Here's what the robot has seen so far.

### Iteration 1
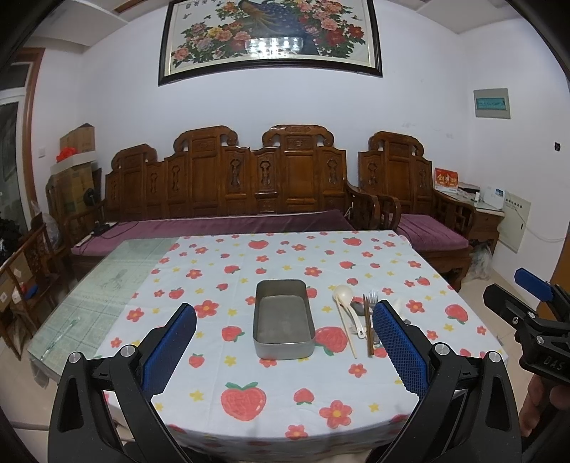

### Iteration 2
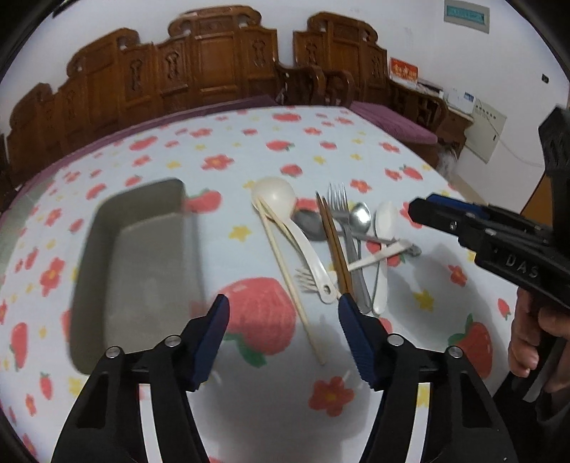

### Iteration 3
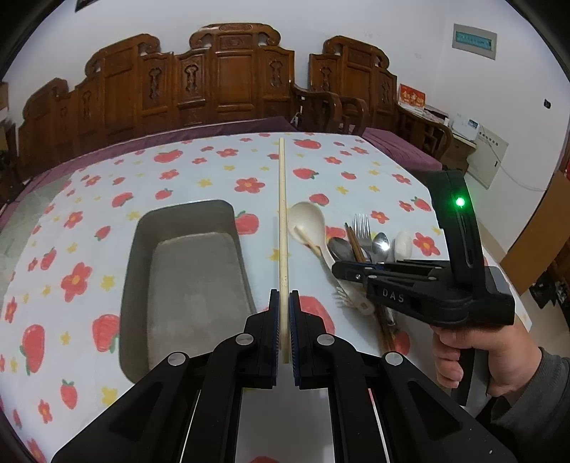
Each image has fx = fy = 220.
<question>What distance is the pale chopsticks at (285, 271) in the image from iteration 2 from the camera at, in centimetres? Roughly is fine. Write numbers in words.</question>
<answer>twenty-one centimetres</answer>
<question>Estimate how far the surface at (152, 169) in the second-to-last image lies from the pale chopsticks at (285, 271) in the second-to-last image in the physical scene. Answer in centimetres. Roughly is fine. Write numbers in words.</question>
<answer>thirty-two centimetres</answer>
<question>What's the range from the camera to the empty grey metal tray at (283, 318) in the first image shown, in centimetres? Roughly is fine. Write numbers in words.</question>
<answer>fifty centimetres</answer>
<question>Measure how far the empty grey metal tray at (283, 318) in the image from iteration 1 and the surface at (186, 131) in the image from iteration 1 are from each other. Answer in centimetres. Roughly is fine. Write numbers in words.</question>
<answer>one hundred fifty-seven centimetres</answer>
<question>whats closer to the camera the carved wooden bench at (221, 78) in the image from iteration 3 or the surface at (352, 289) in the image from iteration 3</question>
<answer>the surface at (352, 289) in the image from iteration 3</answer>
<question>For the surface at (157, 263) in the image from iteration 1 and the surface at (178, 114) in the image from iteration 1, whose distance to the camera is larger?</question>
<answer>the surface at (178, 114) in the image from iteration 1</answer>
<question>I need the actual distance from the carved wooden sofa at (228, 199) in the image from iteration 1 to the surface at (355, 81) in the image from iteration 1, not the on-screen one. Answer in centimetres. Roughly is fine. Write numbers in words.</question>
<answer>one hundred thirty-six centimetres</answer>
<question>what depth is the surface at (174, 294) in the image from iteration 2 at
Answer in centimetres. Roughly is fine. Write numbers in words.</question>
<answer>nineteen centimetres</answer>
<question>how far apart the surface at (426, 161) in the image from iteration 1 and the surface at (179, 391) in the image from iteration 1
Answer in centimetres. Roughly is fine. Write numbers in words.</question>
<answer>two hundred seven centimetres</answer>
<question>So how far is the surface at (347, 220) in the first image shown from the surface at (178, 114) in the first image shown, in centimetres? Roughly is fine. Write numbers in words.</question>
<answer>one hundred fifty-three centimetres</answer>
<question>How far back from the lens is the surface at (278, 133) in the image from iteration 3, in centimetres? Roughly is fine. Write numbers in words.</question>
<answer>sixty-three centimetres</answer>
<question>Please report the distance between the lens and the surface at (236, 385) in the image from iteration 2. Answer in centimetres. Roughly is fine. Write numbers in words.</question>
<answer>fourteen centimetres</answer>
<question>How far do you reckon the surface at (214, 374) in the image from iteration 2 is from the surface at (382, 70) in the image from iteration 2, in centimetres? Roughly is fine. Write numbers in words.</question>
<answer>one hundred seventy-seven centimetres</answer>
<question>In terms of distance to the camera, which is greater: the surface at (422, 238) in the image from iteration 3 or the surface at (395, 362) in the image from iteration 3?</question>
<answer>the surface at (422, 238) in the image from iteration 3</answer>
